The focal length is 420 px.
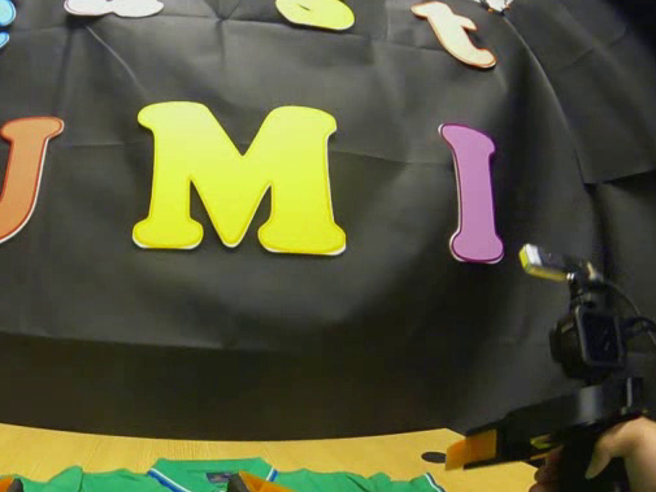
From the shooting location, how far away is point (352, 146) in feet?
2.40

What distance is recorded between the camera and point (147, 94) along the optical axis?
25.95 inches

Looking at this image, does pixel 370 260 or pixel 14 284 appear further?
pixel 370 260

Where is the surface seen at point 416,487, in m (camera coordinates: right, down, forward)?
(0.146, 0.313, 0.436)

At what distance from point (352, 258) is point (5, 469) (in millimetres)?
609

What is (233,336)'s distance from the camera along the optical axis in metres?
0.59

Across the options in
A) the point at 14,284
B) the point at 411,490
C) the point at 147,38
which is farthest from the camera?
the point at 147,38

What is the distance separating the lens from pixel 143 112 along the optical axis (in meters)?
0.64

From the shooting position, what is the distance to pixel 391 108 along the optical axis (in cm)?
77.4

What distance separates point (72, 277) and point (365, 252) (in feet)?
1.55

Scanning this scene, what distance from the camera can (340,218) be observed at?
2.276ft

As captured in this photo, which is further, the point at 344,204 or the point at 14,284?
the point at 344,204

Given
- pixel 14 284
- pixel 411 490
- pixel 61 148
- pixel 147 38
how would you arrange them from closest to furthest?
pixel 411 490
pixel 14 284
pixel 61 148
pixel 147 38

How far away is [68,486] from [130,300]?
0.32 metres

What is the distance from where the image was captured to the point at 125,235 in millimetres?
578

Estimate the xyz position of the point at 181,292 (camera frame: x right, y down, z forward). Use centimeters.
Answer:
(-21.6, 7.8, 58.1)

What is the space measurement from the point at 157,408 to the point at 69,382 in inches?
5.77

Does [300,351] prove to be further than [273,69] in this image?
No

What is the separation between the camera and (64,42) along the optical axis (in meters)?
0.65

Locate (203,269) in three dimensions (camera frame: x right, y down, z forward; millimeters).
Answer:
(-186, 39, 602)

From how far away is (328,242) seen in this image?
0.67 m

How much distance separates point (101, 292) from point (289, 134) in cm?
43.2

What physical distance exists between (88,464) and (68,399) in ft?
0.51
